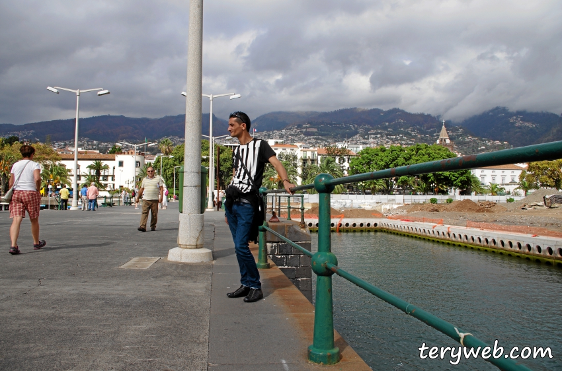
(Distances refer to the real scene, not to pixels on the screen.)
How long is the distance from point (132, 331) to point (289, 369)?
1266 mm

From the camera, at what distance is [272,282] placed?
198 inches

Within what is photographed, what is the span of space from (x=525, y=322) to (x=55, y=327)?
11.1m

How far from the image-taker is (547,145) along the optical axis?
131cm

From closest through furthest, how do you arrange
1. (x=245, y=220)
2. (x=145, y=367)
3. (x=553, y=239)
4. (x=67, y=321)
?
1. (x=145, y=367)
2. (x=67, y=321)
3. (x=245, y=220)
4. (x=553, y=239)

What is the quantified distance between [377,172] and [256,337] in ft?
4.94

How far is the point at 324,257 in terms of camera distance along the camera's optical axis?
258 centimetres

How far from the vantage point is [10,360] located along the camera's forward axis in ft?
8.24

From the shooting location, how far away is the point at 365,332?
8.80 m

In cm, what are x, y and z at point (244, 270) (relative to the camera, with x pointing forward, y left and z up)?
(423, 35, -81)

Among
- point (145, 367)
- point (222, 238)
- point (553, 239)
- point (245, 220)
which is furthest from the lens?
point (553, 239)

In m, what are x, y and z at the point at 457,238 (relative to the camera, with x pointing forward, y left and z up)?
(29.73, -11.79, -3.56)

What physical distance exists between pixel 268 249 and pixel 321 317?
6.44 metres

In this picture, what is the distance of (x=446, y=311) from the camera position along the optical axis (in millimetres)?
11500

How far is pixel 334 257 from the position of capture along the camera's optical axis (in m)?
2.57

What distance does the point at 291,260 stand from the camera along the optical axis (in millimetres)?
9141

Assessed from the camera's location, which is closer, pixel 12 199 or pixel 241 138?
pixel 241 138

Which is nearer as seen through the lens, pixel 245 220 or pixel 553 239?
pixel 245 220

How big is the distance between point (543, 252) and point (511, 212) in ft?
86.1

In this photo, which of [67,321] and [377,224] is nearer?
[67,321]

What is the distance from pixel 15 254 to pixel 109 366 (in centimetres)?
512

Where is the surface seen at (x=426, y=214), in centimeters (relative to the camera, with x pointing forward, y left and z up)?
(4681, -1536, -310)

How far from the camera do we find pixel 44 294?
4.16 meters
